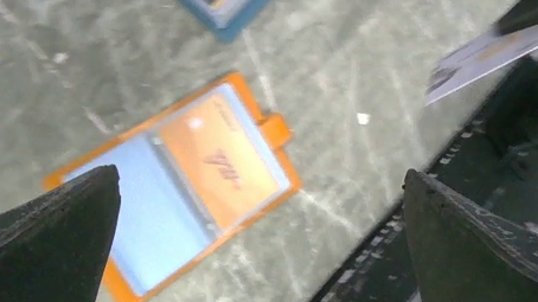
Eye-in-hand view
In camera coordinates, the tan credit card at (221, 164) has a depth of 14.6 in.
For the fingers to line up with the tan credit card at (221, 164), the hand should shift 1.5 in left.
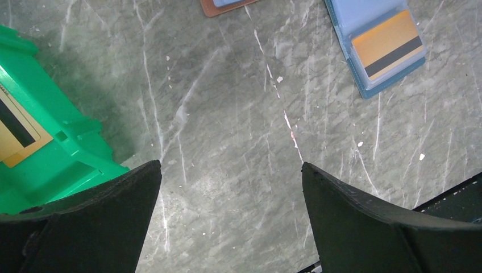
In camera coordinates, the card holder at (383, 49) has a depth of 11.6 in.
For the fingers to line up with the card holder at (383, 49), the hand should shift 7.0 in right.
